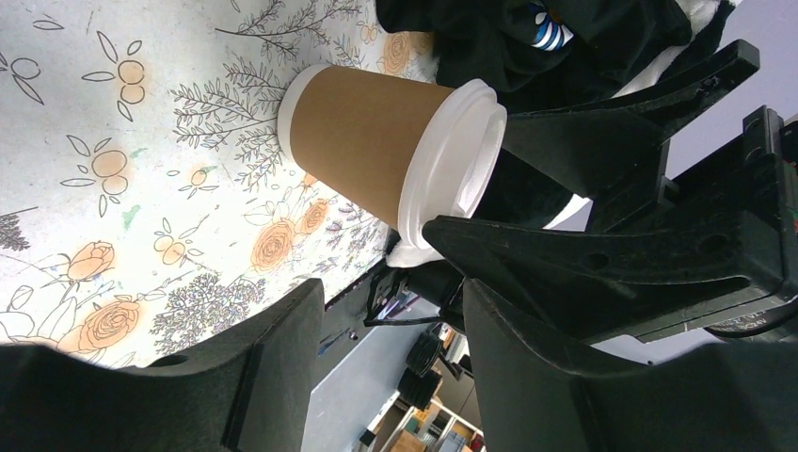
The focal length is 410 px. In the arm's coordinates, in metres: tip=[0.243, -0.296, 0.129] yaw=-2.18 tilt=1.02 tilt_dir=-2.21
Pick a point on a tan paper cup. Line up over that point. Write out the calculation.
Tan paper cup: at (391, 137)
Where the gripper would land: (181, 166)
Gap right in the image ≈ 0.059 m
Gap up in the image ≈ 0.010 m
Image right, in the arm's axes = (cos(yaw), sin(yaw)) = (cos(-2.18), sin(-2.18)) = (-0.572, -0.820)
Image up, in the arm's axes = (-sin(yaw), cos(yaw)) = (0.820, -0.572)
Move = gap right * image right + gap up * image up = 0.059 * (-0.572, -0.820) + 0.010 * (0.820, -0.572) = (-0.026, -0.054) m
Target = tip + move = (0.243, -0.296) + (-0.026, -0.054) = (0.217, -0.350) m
Distance to move = sqrt((-0.026)^2 + (-0.054)^2) = 0.060 m
Lined up already (within 0.02 m)? 0.060 >= 0.02, so no
